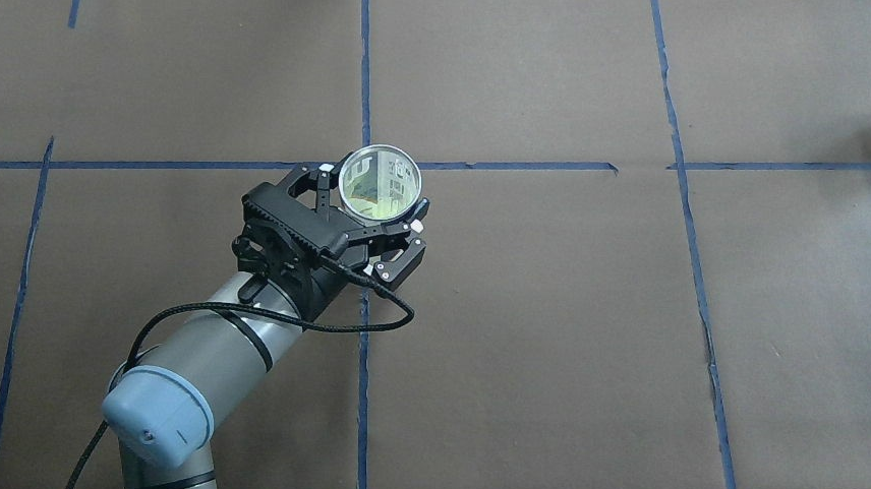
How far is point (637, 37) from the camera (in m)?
0.972
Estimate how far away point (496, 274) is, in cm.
84.8
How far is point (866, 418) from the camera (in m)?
0.790
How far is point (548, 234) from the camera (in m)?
0.865
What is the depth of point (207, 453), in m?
0.614
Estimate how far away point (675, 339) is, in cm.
82.2
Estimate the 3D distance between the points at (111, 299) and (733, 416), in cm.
71.7
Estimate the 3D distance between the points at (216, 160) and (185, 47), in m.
0.180
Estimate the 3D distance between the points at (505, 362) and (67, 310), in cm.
50.8
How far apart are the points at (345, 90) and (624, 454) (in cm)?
55.7
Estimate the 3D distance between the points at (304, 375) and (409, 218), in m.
0.253
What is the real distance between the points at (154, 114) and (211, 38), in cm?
13.6
